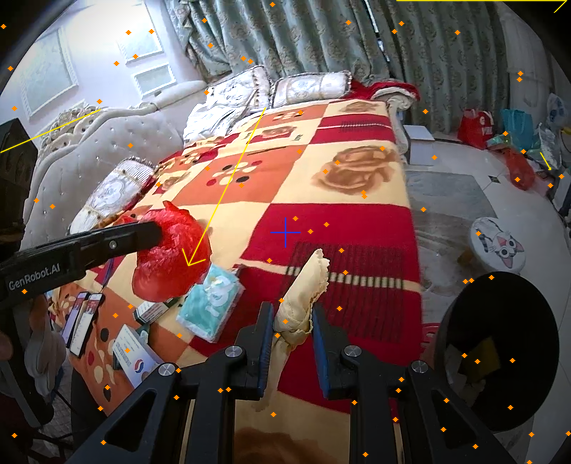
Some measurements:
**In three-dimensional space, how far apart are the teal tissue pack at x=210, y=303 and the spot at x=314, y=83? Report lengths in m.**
around 1.670 m

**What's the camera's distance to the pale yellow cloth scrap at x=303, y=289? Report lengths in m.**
around 0.116 m

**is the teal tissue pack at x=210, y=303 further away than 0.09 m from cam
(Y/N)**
Y

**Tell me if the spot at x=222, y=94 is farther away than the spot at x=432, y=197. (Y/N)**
Y

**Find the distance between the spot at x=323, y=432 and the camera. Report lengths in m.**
around 0.140 m

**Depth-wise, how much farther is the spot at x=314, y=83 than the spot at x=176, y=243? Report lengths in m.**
around 1.124 m

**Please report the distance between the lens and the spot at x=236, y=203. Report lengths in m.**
around 0.408 m

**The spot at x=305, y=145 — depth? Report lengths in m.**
around 0.522 m

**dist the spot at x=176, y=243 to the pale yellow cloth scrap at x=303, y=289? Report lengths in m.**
around 0.075 m

